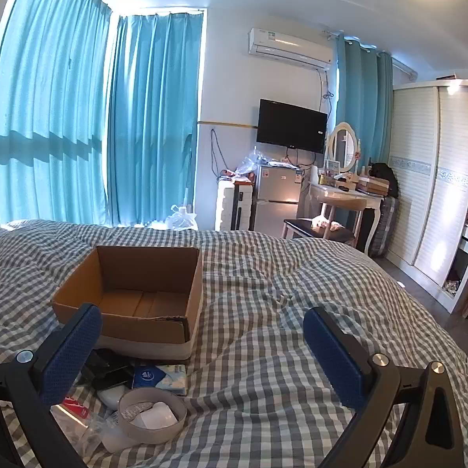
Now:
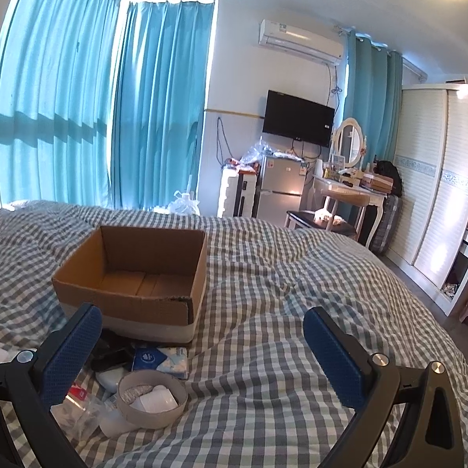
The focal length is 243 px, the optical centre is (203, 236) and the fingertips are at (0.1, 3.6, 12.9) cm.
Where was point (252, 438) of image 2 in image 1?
[249, 451]
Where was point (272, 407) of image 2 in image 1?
[269, 420]
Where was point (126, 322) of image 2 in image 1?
[124, 341]
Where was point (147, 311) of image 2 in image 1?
[145, 331]
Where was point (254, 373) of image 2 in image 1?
[251, 388]
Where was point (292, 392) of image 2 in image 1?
[288, 405]
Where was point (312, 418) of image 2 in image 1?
[308, 430]
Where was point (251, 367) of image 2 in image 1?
[248, 382]
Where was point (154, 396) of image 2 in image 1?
[154, 412]
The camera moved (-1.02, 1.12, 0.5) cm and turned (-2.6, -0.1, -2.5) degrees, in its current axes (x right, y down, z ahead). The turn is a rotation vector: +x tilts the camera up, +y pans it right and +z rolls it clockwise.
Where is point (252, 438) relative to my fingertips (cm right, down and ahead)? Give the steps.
Match in image 1: (249, 451)
Lens distortion: too large to triangulate
Estimated depth: about 15.4 cm
Right of the camera: about 4.3 cm
Down from the camera: about 17.6 cm
Offset = (right, down, depth) - fingertips = (4.3, 17.6, 15.4) - (0.1, 3.6, 12.9) = (4.2, 14.0, 2.5) cm
Is that point where the fingertips would close? no
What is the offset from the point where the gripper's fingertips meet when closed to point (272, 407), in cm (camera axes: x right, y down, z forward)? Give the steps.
Match in image 1: (269, 420)
Lens distortion: too large to triangulate
Estimated depth: about 19.6 cm
Right of the camera: about 7.1 cm
Down from the camera: about 17.5 cm
Offset = (right, down, depth) - fingertips = (7.1, 17.5, 19.6) - (0.1, 3.6, 12.9) = (7.0, 13.9, 6.7) cm
Is that point where the fingertips would close? no
